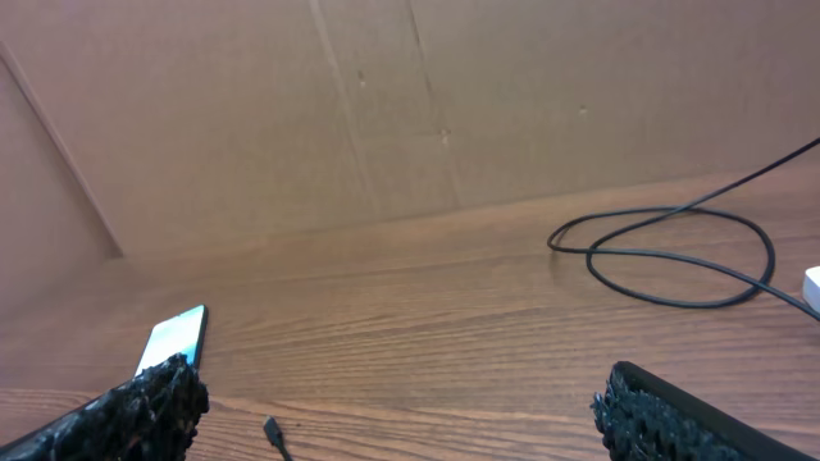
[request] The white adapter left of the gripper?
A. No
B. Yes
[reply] A
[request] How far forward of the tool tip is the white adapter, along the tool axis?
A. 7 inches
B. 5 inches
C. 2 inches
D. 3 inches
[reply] A
